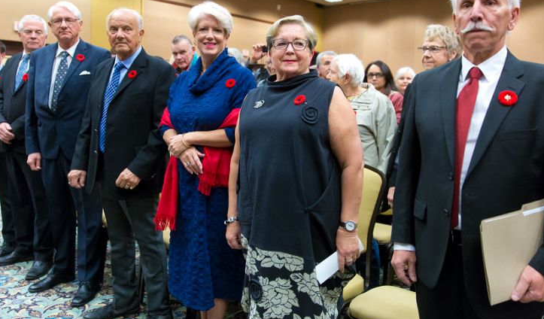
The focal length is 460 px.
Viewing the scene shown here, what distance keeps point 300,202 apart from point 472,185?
0.63m

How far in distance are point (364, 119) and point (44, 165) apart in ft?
7.17

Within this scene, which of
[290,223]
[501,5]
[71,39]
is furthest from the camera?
[71,39]

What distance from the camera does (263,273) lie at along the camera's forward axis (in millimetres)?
1687

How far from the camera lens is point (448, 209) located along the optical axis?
4.01ft

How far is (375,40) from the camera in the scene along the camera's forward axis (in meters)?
16.8

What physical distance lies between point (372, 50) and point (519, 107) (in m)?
16.6

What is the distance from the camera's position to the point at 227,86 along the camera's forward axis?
2137mm

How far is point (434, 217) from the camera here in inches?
49.7

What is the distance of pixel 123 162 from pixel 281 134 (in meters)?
1.20

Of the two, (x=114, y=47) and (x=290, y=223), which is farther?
(x=114, y=47)

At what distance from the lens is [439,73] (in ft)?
4.50

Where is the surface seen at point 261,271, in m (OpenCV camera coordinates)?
(-0.04, 0.41, 1.69)

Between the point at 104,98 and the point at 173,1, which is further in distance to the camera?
the point at 173,1

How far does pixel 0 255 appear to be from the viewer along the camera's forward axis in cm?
379

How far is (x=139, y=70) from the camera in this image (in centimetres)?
252

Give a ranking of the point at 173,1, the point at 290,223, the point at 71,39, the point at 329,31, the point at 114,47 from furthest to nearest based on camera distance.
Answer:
the point at 329,31 > the point at 173,1 > the point at 71,39 > the point at 114,47 > the point at 290,223

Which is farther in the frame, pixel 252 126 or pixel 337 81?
pixel 337 81

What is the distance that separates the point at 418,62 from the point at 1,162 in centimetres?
1433

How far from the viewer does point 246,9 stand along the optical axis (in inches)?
591

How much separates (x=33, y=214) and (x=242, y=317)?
2080 millimetres

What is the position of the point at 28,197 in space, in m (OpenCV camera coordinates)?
(-1.93, 0.30, 3.72)

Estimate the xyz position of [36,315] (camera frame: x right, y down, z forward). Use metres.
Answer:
(-1.40, 0.93, 2.79)
